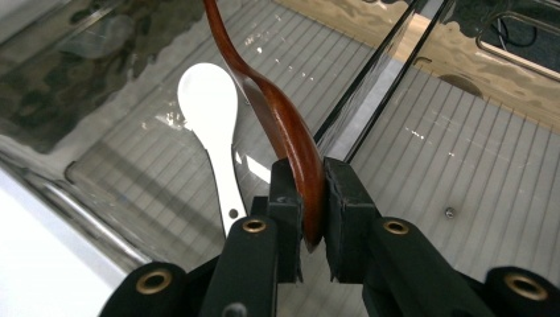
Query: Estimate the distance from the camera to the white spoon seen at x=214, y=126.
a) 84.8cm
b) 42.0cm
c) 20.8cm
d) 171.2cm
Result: c) 20.8cm
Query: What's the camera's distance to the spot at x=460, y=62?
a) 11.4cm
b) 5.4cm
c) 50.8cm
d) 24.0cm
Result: d) 24.0cm
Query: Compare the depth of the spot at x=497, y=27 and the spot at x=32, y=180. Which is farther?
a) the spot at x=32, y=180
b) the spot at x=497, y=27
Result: b) the spot at x=497, y=27
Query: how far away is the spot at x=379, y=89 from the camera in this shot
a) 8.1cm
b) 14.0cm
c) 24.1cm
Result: c) 24.1cm
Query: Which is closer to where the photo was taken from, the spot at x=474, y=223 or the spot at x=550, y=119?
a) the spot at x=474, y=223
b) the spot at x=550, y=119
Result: a) the spot at x=474, y=223
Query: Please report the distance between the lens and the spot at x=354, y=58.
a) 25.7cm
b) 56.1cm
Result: a) 25.7cm
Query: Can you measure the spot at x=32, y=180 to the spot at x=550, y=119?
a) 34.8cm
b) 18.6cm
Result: a) 34.8cm
